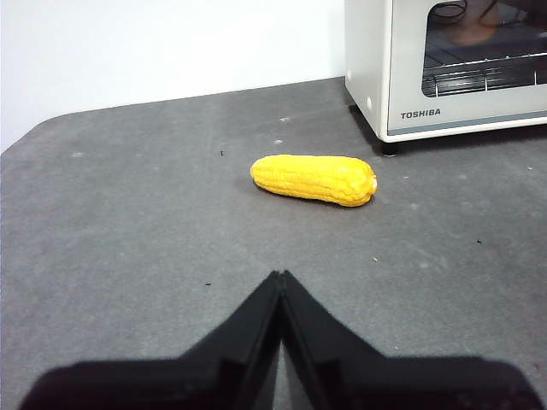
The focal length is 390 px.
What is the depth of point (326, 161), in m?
0.371
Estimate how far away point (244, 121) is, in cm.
60.3
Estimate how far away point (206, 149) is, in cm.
53.2
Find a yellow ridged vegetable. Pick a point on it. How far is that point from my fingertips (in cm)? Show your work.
Where the fingertips would meet: at (282, 298), depth ≈ 12.3 cm
Yellow ridged vegetable: at (314, 178), depth ≈ 36.7 cm
Ahead = object depth − fingertip depth = 36.7 − 12.3 = 24.4 cm
Right of the fingertips ≈ 3.2 cm
Down from the fingertips ≈ -5.6 cm
Total distance = √(ahead² + right² + down²) = √(24.4² + 3.2² + (-5.6)²) = 25.2 cm
